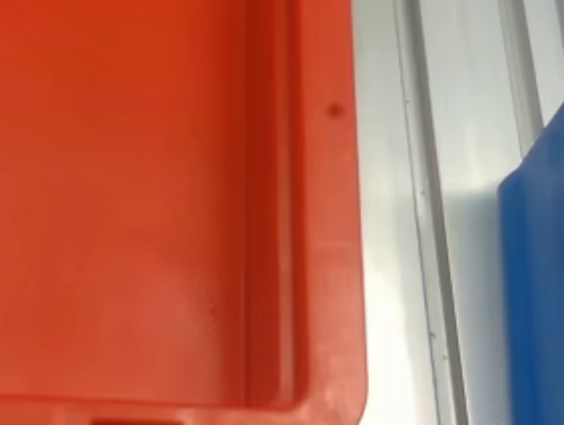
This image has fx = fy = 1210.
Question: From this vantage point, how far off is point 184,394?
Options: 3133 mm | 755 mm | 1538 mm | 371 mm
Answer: 371 mm

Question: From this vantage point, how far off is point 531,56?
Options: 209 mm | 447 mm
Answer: 447 mm

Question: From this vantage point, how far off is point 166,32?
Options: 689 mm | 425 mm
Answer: 425 mm

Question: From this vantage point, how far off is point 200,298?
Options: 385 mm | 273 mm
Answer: 385 mm

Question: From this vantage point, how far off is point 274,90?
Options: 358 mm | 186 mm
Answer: 358 mm

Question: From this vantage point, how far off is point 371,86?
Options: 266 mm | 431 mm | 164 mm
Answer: 431 mm

